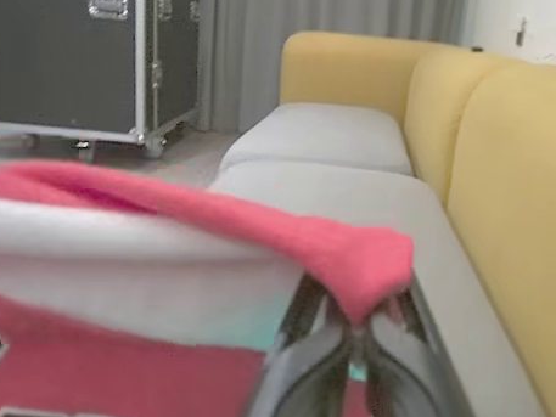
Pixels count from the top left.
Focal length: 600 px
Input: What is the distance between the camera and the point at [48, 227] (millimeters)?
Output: About 130 millimeters from the camera.
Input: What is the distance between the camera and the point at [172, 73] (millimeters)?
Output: About 2910 millimeters from the camera.
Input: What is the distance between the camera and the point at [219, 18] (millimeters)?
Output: About 3487 millimeters from the camera.
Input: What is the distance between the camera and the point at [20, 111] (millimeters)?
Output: About 2623 millimeters from the camera.
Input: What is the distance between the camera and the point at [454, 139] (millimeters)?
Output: About 1563 millimeters from the camera.
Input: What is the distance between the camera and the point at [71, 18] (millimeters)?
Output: About 2493 millimeters from the camera.
